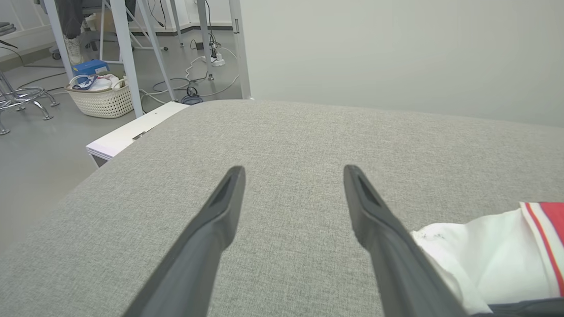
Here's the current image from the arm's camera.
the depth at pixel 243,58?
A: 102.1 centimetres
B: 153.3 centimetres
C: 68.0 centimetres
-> C
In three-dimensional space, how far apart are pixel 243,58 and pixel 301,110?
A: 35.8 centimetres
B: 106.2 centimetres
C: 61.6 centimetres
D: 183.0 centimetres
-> A
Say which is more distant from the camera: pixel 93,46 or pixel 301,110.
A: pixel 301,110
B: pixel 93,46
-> B
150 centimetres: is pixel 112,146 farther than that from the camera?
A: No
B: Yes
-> A
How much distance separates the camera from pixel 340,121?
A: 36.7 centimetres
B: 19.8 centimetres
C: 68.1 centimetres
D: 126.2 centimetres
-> A
